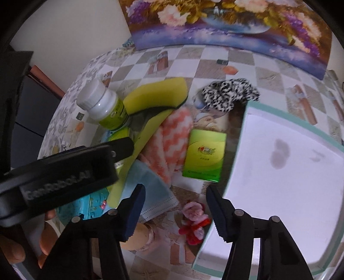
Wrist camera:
Estimate depth: the white tray @ 286,168. Give it in metres.

0.136 m

i need the depth for the pink striped towel @ 172,142
Give it in metres.

0.162 m

The blue face mask @ 151,192 is less than 0.071 m from camera, true?

no

depth from camera for the surface at 192,78
Give it in metres.

0.226 m

Need to know if the surface at 174,241 is further from the camera than the surface at 258,85.

no

What's the camera's distance to the surface at 254,97? Give it in metres.

0.159 m

distance camera the surface at 156,241
Give it in metres.

0.160 m

